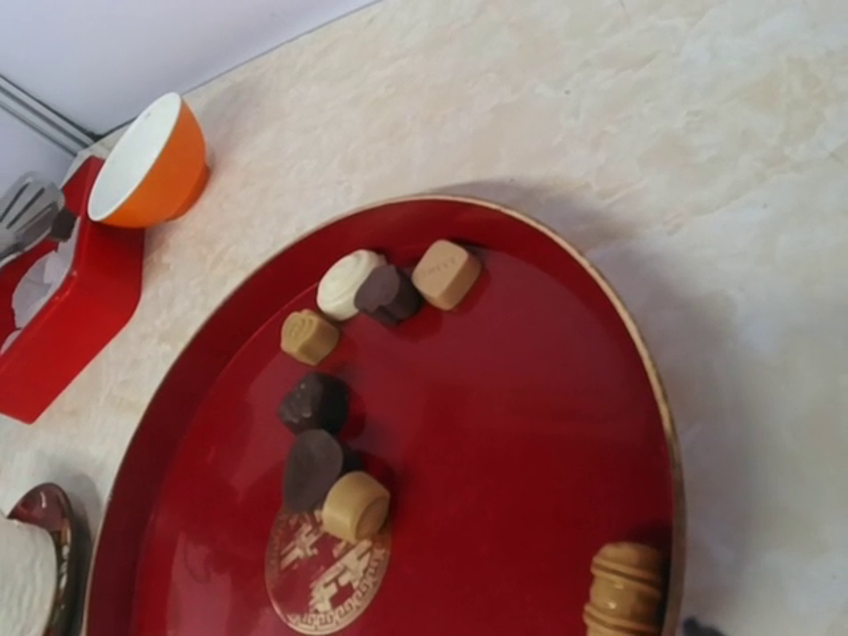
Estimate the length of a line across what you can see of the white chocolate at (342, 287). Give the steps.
Real size ≈ 3.5 cm
Opposite edges: (327, 315), (364, 250)
Size in the image = sqrt((364 - 327)^2 + (315 - 250)^2) = 75 px
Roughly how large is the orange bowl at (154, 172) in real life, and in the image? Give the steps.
Real size ≈ 9.9 cm
Opposite edges: (120, 225), (194, 115)
Size in the image = sqrt((194 - 120)^2 + (225 - 115)^2) = 133 px
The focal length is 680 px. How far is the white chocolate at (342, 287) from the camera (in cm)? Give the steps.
Distance from the camera = focal length * real size / size in the image = 680 * 3.5 / 75 = 31.7 cm
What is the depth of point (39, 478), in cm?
47.9
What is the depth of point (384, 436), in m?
0.269
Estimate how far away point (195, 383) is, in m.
0.360
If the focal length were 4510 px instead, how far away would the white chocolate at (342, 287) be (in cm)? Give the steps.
Distance from the camera = focal length * real size / size in the image = 4510 * 3.5 / 75 = 210.5 cm
